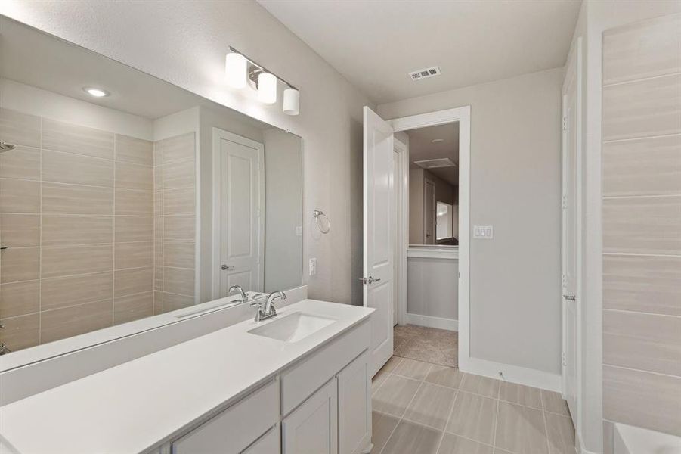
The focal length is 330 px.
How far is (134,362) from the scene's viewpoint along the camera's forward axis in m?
1.16

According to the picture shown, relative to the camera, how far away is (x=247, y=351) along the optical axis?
1.27 m

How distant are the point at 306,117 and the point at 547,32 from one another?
1649mm

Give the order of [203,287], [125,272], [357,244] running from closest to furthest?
[125,272] → [203,287] → [357,244]

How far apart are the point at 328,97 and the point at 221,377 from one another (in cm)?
212

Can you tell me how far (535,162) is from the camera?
2.63 meters

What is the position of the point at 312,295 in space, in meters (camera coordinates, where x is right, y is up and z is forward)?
(-0.20, -0.48, 2.29)

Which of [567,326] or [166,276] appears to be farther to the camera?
[567,326]

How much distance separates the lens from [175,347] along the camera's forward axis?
4.30 feet

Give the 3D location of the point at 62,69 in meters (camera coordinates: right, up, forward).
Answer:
(-0.89, 0.50, 1.05)

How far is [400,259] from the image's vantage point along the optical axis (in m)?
4.08

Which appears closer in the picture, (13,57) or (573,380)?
(13,57)

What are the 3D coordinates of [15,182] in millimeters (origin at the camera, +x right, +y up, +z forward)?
(-937, 127, 944)

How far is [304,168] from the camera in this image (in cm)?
221

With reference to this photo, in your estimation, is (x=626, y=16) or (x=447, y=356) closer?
(x=626, y=16)

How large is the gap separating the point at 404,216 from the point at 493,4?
250cm

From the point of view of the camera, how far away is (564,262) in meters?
2.44

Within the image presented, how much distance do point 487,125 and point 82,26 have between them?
2.75 metres

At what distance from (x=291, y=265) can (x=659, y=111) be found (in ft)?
6.63

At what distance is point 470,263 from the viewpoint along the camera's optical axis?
9.37 feet

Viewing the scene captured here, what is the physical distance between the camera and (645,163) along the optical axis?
1.52m

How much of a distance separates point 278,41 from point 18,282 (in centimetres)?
177

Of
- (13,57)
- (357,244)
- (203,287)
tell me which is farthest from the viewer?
(357,244)
